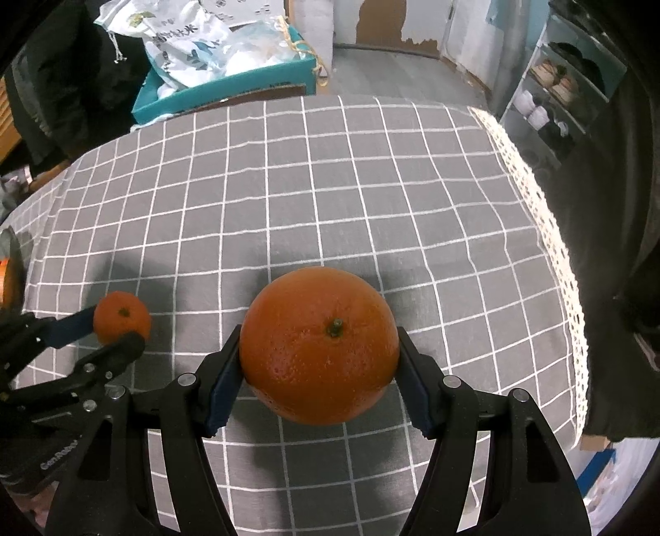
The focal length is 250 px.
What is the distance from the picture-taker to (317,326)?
0.083 metres

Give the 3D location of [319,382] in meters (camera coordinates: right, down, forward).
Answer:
(0.000, 0.038, 0.077)

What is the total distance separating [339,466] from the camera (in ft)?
0.413

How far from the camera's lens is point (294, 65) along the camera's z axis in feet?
1.098

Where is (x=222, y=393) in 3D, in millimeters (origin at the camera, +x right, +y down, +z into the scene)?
(-33, 43, 74)

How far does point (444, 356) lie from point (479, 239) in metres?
0.102

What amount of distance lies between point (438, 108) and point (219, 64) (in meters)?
0.401

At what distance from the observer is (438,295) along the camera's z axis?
0.575 feet

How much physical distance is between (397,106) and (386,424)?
0.965 ft

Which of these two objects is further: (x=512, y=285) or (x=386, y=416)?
(x=512, y=285)

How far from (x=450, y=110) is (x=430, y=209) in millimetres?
141

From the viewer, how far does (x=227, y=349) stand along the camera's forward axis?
93 mm

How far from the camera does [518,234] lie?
0.176m

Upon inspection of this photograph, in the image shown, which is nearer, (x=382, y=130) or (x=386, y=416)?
(x=386, y=416)

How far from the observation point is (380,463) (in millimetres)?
126

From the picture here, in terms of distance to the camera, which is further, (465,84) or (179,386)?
(465,84)

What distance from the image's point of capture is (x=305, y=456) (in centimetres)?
13.0

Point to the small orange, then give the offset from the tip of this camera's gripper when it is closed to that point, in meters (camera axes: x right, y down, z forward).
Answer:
[122, 316], offset (-0.126, -0.005, -0.006)
